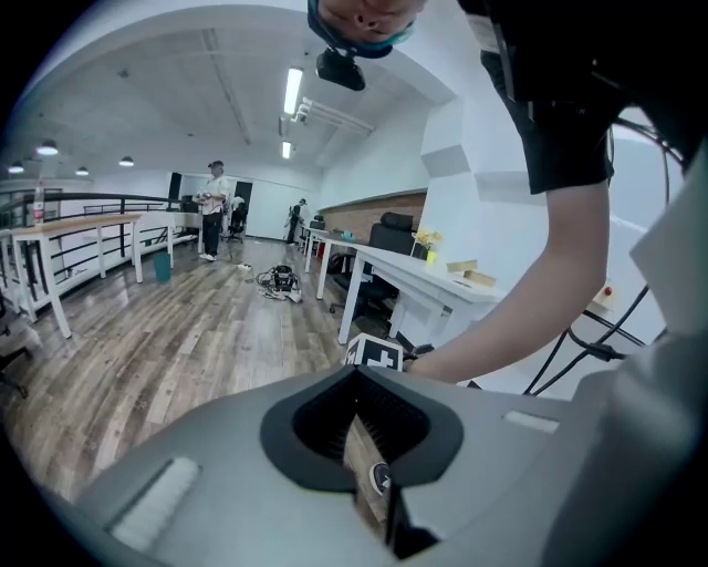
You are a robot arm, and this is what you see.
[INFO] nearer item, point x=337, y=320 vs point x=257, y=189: Point x=337, y=320
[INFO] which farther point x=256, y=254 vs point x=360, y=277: Point x=256, y=254
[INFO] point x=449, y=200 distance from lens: 1.08 meters
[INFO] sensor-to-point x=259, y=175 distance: 4.28 meters
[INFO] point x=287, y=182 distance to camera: 4.61 meters
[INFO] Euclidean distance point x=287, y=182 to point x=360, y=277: 5.19 meters
